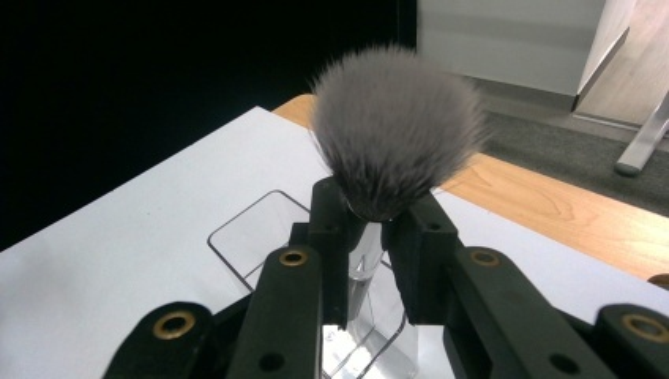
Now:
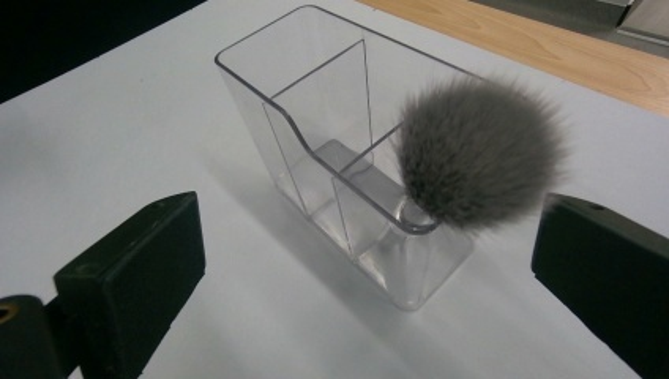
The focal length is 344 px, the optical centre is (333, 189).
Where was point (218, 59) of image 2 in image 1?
[210, 241]
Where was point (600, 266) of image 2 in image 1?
on the gripper
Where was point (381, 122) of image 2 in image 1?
hidden
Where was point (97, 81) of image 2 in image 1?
[110, 214]
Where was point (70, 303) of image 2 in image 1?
on the gripper
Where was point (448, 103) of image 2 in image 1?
moved
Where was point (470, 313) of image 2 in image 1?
out of view
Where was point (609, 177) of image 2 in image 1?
hidden
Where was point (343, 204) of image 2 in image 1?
hidden
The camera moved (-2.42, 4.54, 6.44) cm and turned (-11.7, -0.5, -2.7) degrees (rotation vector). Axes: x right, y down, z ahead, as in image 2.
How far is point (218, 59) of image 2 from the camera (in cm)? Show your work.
Same point in image 1: (210, 241)
Lens distortion: small
Without the rotation = (210, 241) rotated by (11.7, 0.5, 2.7) degrees = (214, 165)
Shift in y = 165 - 59 = 106 px
Pixels from centre = 165 - 189 = -24 px
Depth = (focal length * move down - pixels from centre * move ahead) / shift = (344 * 4.54 - (-24) * 6.44) / 106 = (1561.76 - (-154.56)) / 106 = 1716.32 / 106 = 16.2 cm
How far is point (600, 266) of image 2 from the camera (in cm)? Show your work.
Same point in image 1: it moves with the camera, so can't triangulate
Depth by eye: about 7.4 cm
